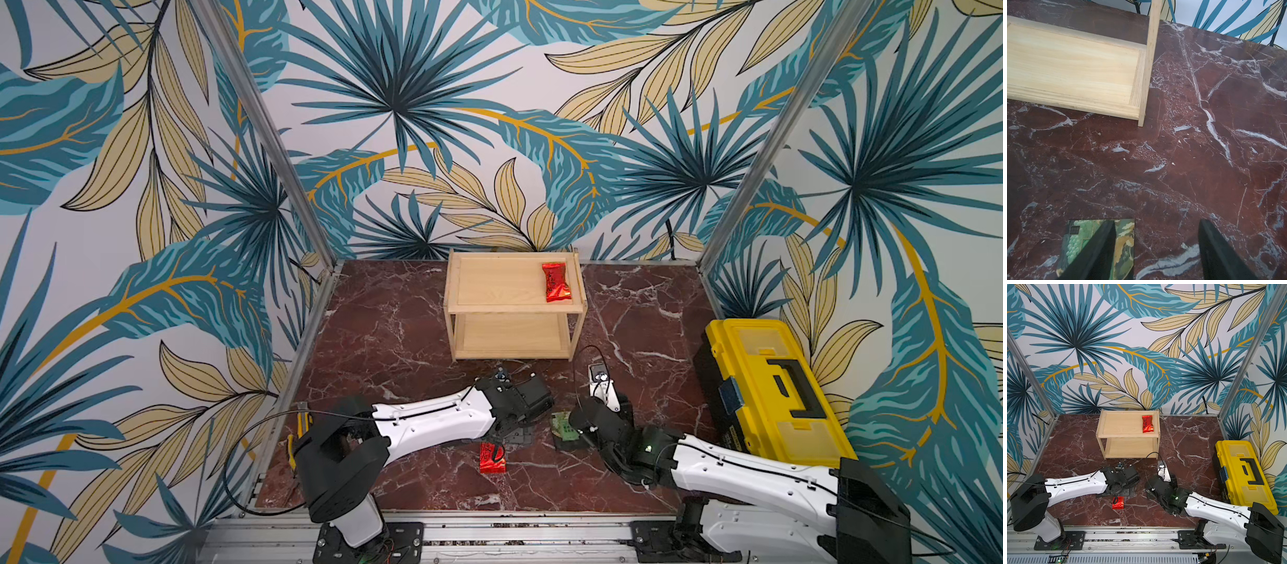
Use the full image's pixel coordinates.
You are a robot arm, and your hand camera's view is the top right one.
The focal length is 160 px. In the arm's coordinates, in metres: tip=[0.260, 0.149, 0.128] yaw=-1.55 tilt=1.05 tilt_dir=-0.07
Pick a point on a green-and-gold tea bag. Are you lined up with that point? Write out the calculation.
Green-and-gold tea bag: pixel (1073, 242)
Where the gripper would land if it went straight down: (1142, 238)
Offset right in the image ≈ -0.077 m
Offset up in the image ≈ -0.004 m
Image right, in the arm's axes = (cos(yaw), sin(yaw)) = (cos(-1.55), sin(-1.55)) = (0.021, -1.000)
Image up, in the arm's axes = (-sin(yaw), cos(yaw)) = (1.000, 0.021)
Move = offset right * image right + offset up * image up = -0.077 * (0.021, -1.000) + (-0.004) * (1.000, 0.021) = (-0.006, 0.077) m
Goal = tip + move = (0.260, 0.149) + (-0.006, 0.077) = (0.254, 0.226) m
Distance to move = sqrt((-0.006)^2 + 0.077^2) = 0.077 m
Lined up (within 0.02 m)? 0.077 >= 0.02, so no
